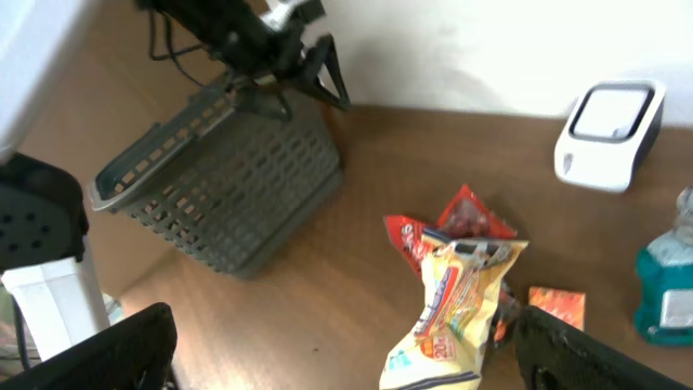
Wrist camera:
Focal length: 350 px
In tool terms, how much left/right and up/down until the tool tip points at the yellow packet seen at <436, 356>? 9.0 cm to the right, 21.5 cm down
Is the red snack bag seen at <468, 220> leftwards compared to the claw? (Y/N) N
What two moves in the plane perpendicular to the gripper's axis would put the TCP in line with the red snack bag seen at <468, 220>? 16.9 cm to the right, 16.2 cm down
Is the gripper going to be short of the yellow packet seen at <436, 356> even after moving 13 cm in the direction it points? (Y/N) Y
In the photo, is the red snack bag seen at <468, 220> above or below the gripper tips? above
